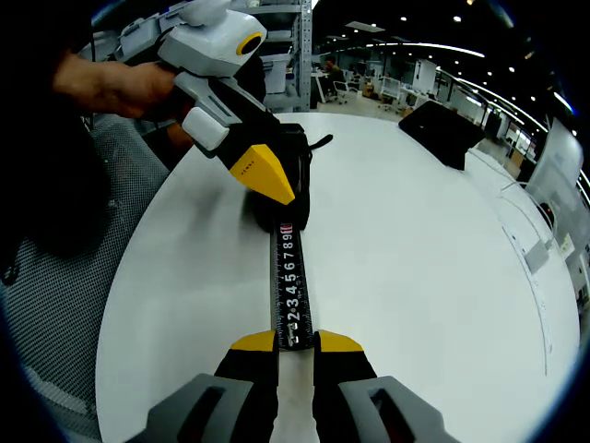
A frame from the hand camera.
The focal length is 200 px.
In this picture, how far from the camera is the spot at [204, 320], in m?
0.129 m.
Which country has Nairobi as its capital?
Kenya
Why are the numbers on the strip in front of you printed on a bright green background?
They aren't on bright green; the strip with the numbers is black.
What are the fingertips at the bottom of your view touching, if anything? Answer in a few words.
The end of a measuring tape
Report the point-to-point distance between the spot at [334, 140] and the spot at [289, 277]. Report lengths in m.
0.298 m.
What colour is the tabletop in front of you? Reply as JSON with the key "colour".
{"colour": "white"}
